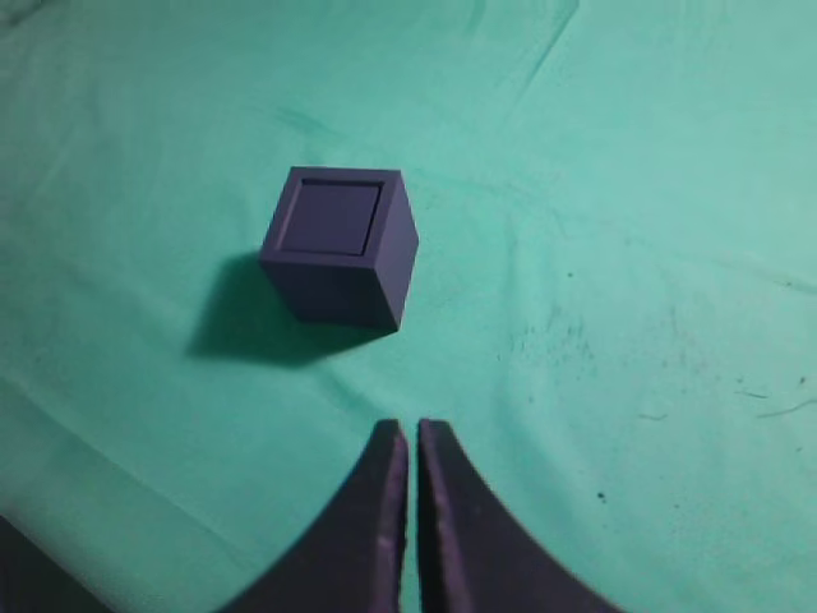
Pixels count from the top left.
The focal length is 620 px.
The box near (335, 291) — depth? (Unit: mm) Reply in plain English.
In this image, the depth of the box near (335, 291) is roughly 424 mm.

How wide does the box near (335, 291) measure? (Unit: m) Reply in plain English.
The box near (335, 291) has a width of 0.113 m.

